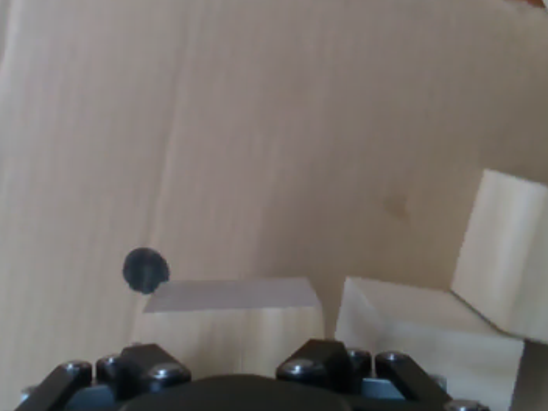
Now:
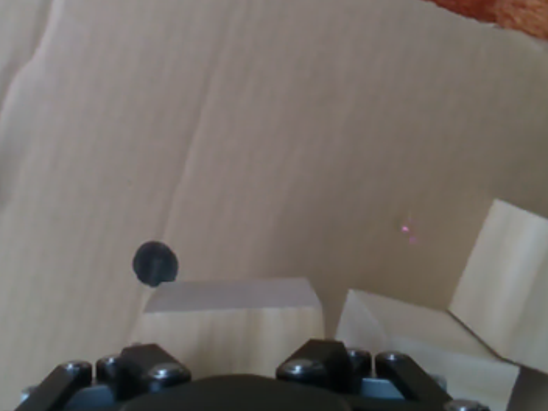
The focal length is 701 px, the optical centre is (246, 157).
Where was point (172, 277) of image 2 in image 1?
[164, 281]
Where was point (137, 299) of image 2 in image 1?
[132, 306]
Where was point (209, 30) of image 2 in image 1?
[170, 29]
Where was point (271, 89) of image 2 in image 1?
[240, 82]
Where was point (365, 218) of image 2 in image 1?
[351, 203]
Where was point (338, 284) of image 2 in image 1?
[334, 272]
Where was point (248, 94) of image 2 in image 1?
[217, 89]
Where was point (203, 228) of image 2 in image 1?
[187, 230]
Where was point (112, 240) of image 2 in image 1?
[97, 252]
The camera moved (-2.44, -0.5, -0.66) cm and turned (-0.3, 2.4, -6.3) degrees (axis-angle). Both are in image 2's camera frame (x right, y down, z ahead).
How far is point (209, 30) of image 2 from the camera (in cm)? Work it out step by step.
Same point in image 1: (170, 29)
Lens distortion: small
Without the rotation = (170, 29) rotated by (0.3, -2.4, 6.3) degrees = (155, 15)
Disparity in x = 155 − 209 = -54 px
Pixels from centre = 155 − 246 = -91 px
Depth = (focal length × move right − pixels from centre × move ahead) / disparity = (701 × (-2.44) − (-91) × (-0.66)) / (-54) = (-1710.44 − 60.06) / (-54) = -1770.5 / (-54) = 32.8 cm
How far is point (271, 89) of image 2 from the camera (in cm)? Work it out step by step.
Same point in image 1: (240, 82)
Lens distortion: small
Without the rotation = (240, 82) rotated by (0.3, -2.4, 6.3) degrees = (219, 76)
Disparity in x = 219 − 271 = -52 px
Pixels from centre = 219 − 246 = -27 px
Depth = (focal length × move right − pixels from centre × move ahead) / disparity = (701 × (-2.44) − (-27) × (-0.66)) / (-52) = (-1710.44 − 17.82) / (-52) = -1728.26 / (-52) = 33.2 cm
